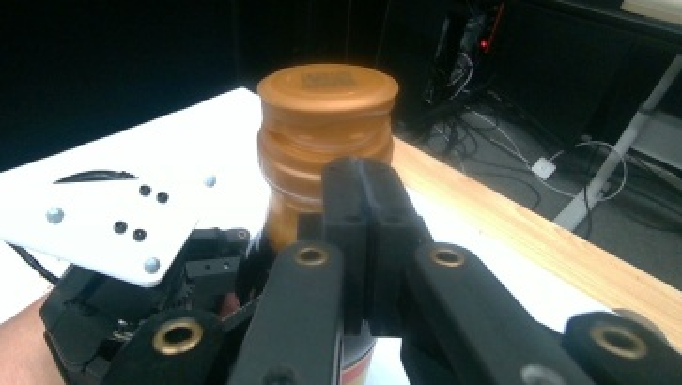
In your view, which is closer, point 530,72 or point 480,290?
point 480,290

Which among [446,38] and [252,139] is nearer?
[252,139]

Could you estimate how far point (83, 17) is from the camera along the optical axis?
0.93m

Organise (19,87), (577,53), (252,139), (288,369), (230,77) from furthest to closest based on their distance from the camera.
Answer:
(577,53) > (230,77) > (19,87) > (252,139) > (288,369)

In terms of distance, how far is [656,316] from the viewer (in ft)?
1.28

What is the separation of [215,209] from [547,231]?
1.178 ft

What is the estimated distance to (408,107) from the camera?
166.5cm

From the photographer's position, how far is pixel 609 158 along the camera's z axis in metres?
1.45

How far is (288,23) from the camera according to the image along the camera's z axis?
1.42 m

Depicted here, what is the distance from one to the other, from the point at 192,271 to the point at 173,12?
1.11m

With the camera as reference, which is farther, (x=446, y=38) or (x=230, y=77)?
(x=446, y=38)

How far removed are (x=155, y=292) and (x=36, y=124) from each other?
1061mm

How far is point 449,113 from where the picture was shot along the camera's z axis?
6.229ft

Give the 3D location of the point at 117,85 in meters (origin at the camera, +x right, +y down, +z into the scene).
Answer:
(-0.605, -0.290, 1.066)

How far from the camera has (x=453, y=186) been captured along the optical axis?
503 millimetres

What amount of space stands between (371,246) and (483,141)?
1877 millimetres

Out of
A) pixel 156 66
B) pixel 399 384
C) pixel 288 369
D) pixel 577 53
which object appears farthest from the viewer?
pixel 577 53

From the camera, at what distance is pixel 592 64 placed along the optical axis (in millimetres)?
1481

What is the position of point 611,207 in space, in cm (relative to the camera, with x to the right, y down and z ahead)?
(104.4, 5.7, 161.9)

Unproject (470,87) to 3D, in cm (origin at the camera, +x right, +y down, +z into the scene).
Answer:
(60.6, -49.4, 192.5)

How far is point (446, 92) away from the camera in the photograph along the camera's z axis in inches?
73.31

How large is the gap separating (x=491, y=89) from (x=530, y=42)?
0.31 metres

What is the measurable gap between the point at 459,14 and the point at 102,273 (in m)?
1.81
